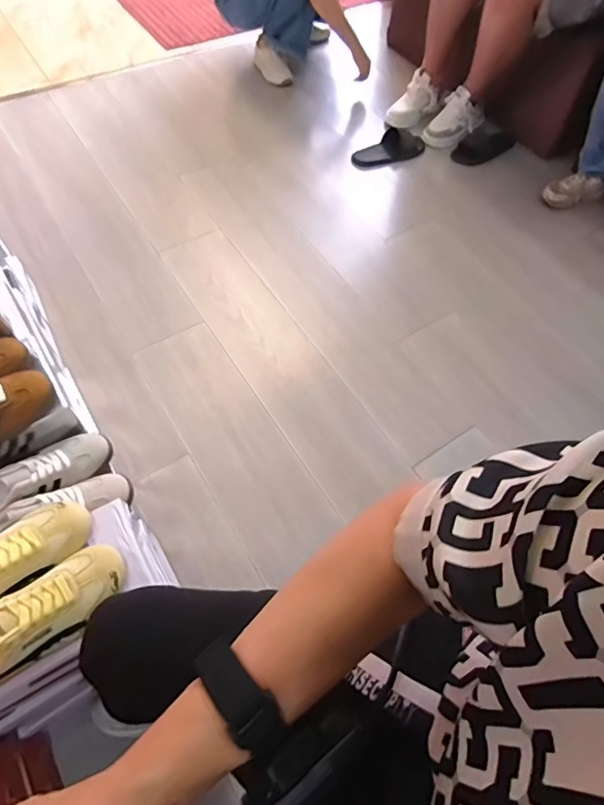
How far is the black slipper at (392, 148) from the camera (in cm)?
164.9
